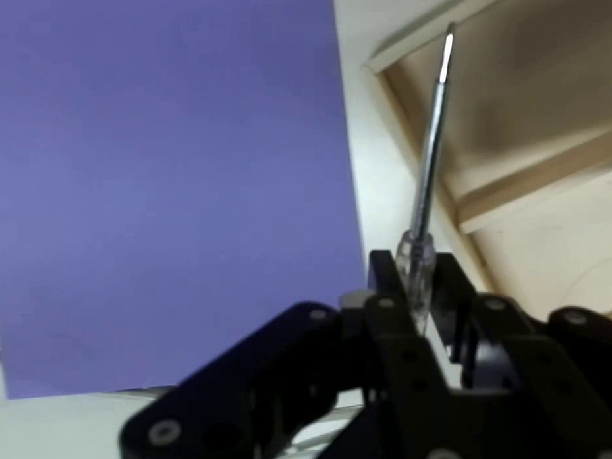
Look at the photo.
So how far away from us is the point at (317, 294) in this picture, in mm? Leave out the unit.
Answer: 286
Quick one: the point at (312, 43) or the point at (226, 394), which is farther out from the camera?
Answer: point at (312, 43)
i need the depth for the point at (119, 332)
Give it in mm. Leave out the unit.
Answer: 331
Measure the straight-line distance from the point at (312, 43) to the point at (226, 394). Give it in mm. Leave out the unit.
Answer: 187
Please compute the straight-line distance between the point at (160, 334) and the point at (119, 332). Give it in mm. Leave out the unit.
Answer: 30
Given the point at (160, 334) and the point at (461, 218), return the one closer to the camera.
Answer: point at (461, 218)
